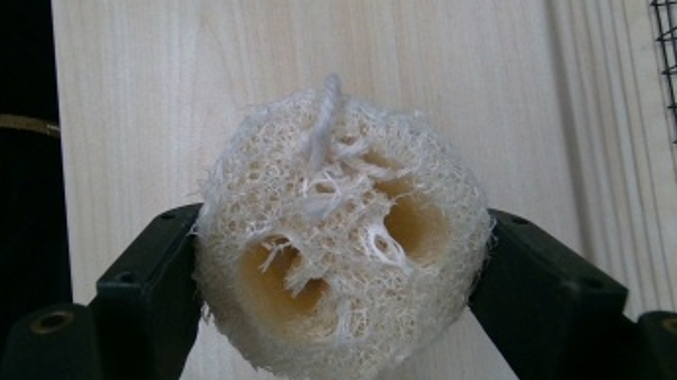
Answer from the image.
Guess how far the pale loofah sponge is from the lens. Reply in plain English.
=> The pale loofah sponge appears at a camera distance of 7.9 cm.
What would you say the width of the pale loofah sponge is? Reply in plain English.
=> Edge to edge, the pale loofah sponge spans 5.7 cm.
